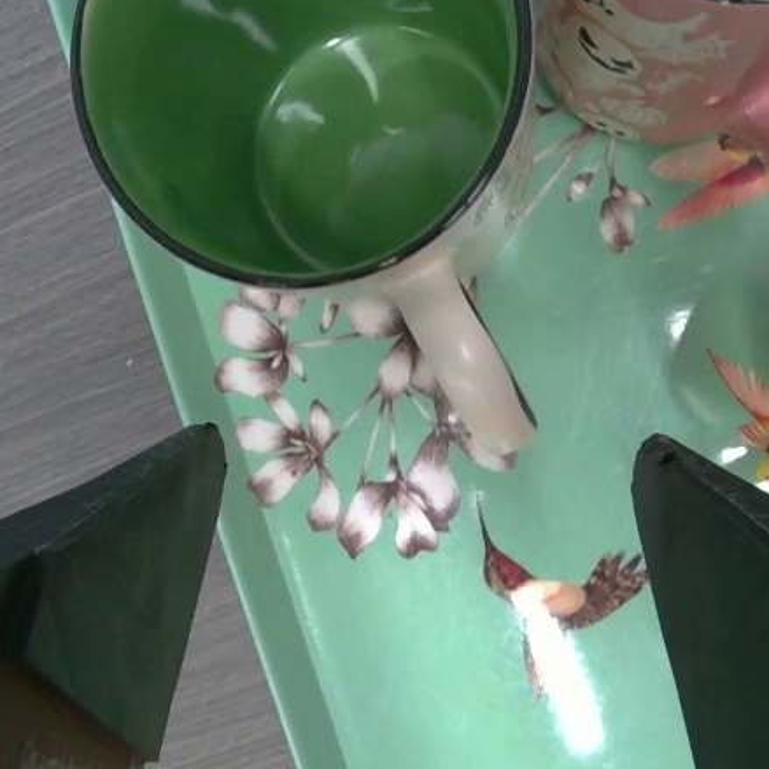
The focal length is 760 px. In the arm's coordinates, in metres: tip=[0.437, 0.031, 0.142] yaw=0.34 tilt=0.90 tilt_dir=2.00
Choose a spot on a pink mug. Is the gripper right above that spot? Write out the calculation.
Pink mug: pixel (682, 11)
Where the gripper would land: (472, 417)
Error right in the picture ≈ 0.052 m
Error up in the picture ≈ 0.088 m
Picture right, in the arm's axes = (cos(yaw), sin(yaw)) = (cos(0.34), sin(0.34)) = (0.943, 0.333)
Picture up, in the arm's axes = (-sin(yaw), cos(yaw)) = (-0.333, 0.943)
Move = error right × picture right + error up × picture up = 0.052 × (0.943, 0.333) + 0.088 × (-0.333, 0.943) = (0.020, 0.100) m
Target = tip + move = (0.437, 0.031) + (0.020, 0.100) = (0.457, 0.131) m
Length of the move = √(0.020² + 0.100²) = 0.102 m
Lined up (within 0.02 m)? 0.102 ≥ 0.02, so no
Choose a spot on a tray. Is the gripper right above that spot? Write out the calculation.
Tray: pixel (389, 633)
Where the gripper would land: (472, 417)
Error right in the picture ≈ -0.031 m
Error up in the picture ≈ -0.079 m
Picture right, in the arm's axes = (cos(yaw), sin(yaw)) = (cos(0.34), sin(0.34)) = (0.943, 0.333)
Picture up, in the arm's axes = (-sin(yaw), cos(yaw)) = (-0.333, 0.943)
Move = error right × picture right + error up × picture up = -0.031 × (0.943, 0.333) + (-0.079) × (-0.333, 0.943) = (-0.003, -0.085) m
Target = tip + move = (0.437, 0.031) + (-0.003, -0.085) = (0.434, -0.054) m
Length of the move = √((-0.003)² + (-0.085)²) = 0.085 m
Lined up (within 0.02 m)? 0.085 ≥ 0.02, so no
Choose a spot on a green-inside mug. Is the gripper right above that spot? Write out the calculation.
Green-inside mug: pixel (302, 58)
Where the gripper would land: (472, 417)
Error right in the picture ≈ -0.050 m
Error up in the picture ≈ 0.115 m
Picture right, in the arm's axes = (cos(yaw), sin(yaw)) = (cos(0.34), sin(0.34)) = (0.943, 0.333)
Picture up, in the arm's axes = (-sin(yaw), cos(yaw)) = (-0.333, 0.943)
Move = error right × picture right + error up × picture up = -0.050 × (0.943, 0.333) + 0.115 × (-0.333, 0.943) = (-0.085, 0.092) m
Target = tip + move = (0.437, 0.031) + (-0.085, 0.092) = (0.352, 0.123) m
Length of the move = √((-0.085)² + 0.092²) = 0.125 m
Lined up (within 0.02 m)? 0.125 ≥ 0.02, so no
